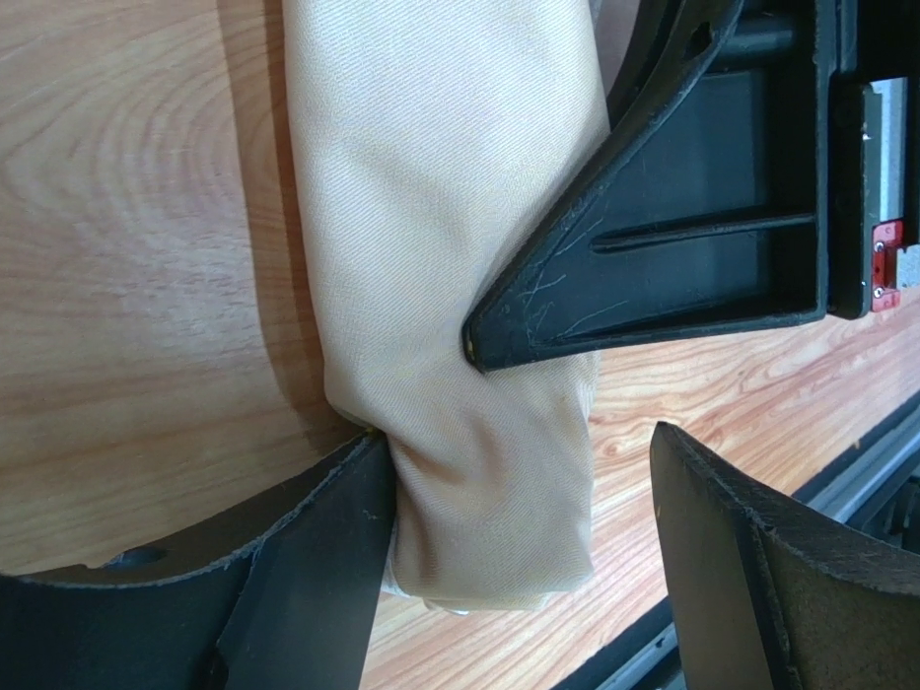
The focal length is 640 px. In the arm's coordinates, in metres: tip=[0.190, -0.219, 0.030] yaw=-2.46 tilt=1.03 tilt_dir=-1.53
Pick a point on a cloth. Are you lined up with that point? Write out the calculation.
Cloth: at (445, 92)
Going straight down, the gripper lands at: (523, 442)
Offset right in the image ≈ -0.023 m
Offset up in the image ≈ 0.074 m
Image right, in the arm's axes = (cos(yaw), sin(yaw)) = (cos(-2.46), sin(-2.46)) = (-0.777, -0.630)
Image up, in the arm's axes = (-sin(yaw), cos(yaw)) = (0.630, -0.777)
Move = offset right × image right + offset up × image up = -0.023 × (-0.777, -0.630) + 0.074 × (0.630, -0.777) = (0.064, -0.043) m
Target = tip + move = (0.190, -0.219) + (0.064, -0.043) = (0.254, -0.262) m
Length of the move = √(0.064² + (-0.043)²) = 0.077 m
Lined up (within 0.02 m)? 0.077 ≥ 0.02, so no
